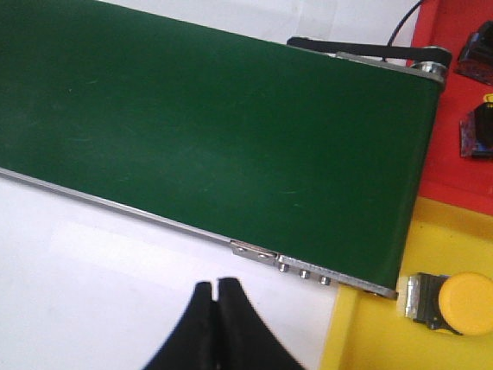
The yellow button seen at (x=467, y=291) is located 204 millimeters from the end effector's fingertips.
In the left-right direction, the yellow tray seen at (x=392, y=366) is displaced from the claw by 131 millimeters to the right.
The yellow tray is at a depth of 320 millimeters.
